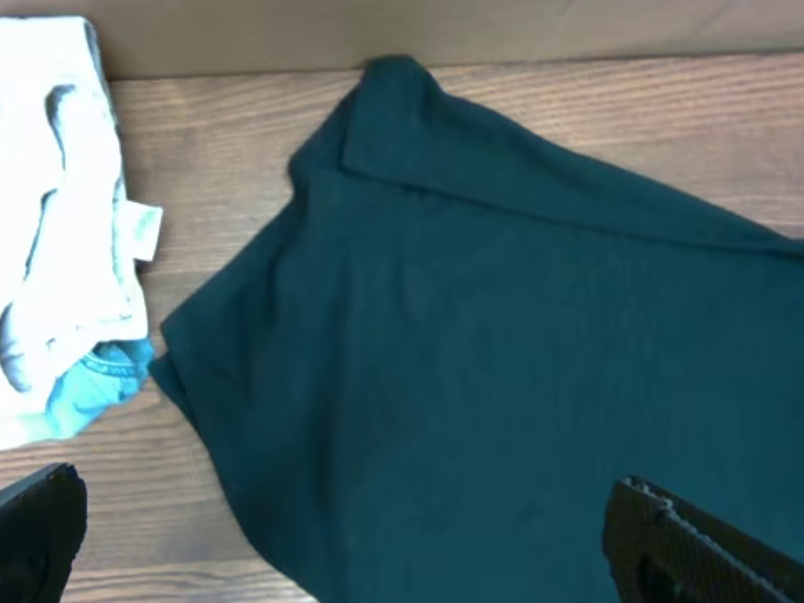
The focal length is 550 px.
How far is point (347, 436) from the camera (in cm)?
40.8
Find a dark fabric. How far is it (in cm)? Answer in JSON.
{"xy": [501, 332], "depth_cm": 42.7}
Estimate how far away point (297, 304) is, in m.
0.42
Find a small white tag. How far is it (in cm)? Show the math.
Pixel: (139, 216)
Edge pixels: (133, 257), (141, 204)
Span in the image = sqrt((141 - 133)**2 + (257 - 204)**2) = 54 px
Real span ~ 3.7 cm
Distance from the camera = focal length * real span / span in the image = 550 * 3.7 / 54 = 37.7 cm
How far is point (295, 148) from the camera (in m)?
0.44
